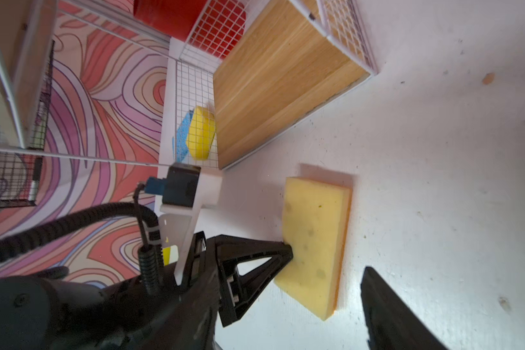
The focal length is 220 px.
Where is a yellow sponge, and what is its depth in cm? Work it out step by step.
Location: (316, 203)
Opposite edges: (302, 304), (319, 182)
Apparent size = sqrt((319 - 302)^2 + (304 - 182)^2) = 123 px
Actual size: about 11.7 cm
Distance from the camera = focal length * actual size / apparent size = 220 * 11.7 / 123 = 20.9 cm
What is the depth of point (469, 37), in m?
0.160
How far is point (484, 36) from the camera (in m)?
0.154
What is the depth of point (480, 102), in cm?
15.2
